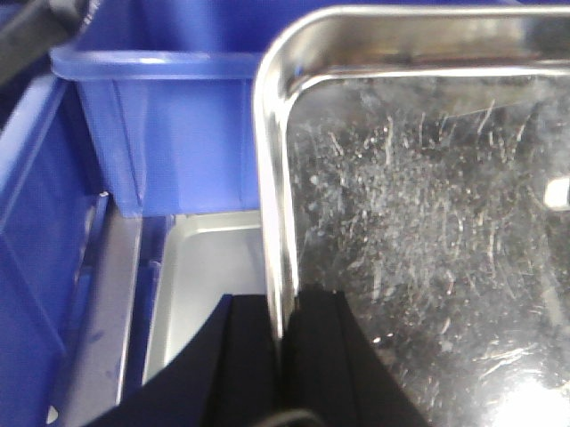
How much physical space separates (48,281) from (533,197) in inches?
12.31

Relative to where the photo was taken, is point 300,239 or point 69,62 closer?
point 300,239

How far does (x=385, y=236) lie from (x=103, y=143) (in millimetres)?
269

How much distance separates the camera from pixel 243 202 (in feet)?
1.43

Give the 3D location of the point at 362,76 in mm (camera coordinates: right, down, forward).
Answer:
(34, -46, 174)

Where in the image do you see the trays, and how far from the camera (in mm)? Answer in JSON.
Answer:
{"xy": [170, 133], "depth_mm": 365}

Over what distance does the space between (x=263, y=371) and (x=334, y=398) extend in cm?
1.7

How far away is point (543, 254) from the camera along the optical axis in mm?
182

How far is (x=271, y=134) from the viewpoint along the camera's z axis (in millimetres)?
167

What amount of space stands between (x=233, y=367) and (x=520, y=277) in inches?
5.45

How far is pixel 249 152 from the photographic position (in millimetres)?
390

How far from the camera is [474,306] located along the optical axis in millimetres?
171

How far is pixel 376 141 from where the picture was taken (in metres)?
0.17

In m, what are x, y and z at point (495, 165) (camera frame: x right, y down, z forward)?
(0.091, -0.012, 0.183)

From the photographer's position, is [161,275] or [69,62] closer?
[69,62]

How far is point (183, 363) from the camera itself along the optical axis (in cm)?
8.4

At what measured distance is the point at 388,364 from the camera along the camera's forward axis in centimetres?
16.1

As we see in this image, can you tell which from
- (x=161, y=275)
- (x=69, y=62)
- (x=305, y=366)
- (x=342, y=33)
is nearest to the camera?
(x=305, y=366)
